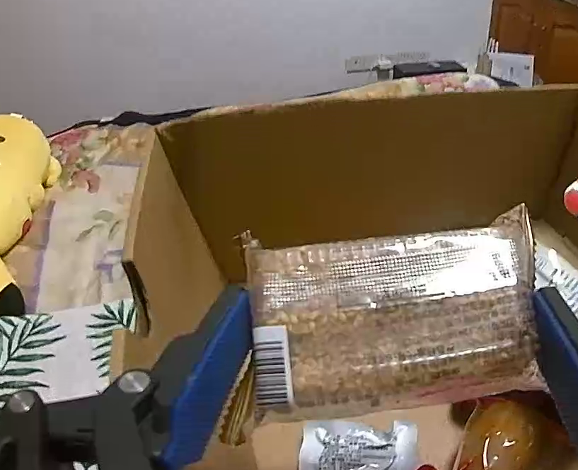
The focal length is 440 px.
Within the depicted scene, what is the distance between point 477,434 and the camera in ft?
0.579

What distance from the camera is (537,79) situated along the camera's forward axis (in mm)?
1602

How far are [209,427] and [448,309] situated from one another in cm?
6.5

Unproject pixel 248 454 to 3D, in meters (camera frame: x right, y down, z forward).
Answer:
(-0.026, 0.112, 0.203)

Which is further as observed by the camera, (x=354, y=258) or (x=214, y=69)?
(x=214, y=69)

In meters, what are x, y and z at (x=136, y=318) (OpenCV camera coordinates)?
(-0.056, 0.031, 0.148)

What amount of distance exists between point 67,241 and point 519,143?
2.491 feet

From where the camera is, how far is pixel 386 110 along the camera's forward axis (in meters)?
0.245

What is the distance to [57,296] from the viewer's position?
0.646m

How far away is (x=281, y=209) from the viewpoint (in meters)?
0.275

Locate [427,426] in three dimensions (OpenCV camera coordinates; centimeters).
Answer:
(6.9, 10.6, 21.2)

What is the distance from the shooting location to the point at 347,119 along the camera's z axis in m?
0.244

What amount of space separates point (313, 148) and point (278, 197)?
0.038m

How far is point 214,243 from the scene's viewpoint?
28.3 cm

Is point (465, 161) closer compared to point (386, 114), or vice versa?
point (386, 114)

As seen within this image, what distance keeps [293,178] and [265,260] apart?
151mm

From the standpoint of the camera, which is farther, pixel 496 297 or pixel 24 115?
pixel 24 115

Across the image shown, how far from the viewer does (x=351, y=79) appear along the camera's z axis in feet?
6.367

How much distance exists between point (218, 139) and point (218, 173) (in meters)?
0.021

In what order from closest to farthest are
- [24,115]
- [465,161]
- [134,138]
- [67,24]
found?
[465,161] < [134,138] < [67,24] < [24,115]

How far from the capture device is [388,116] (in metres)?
0.247

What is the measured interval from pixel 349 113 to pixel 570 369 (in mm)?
197

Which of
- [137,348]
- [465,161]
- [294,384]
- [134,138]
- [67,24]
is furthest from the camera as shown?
[67,24]
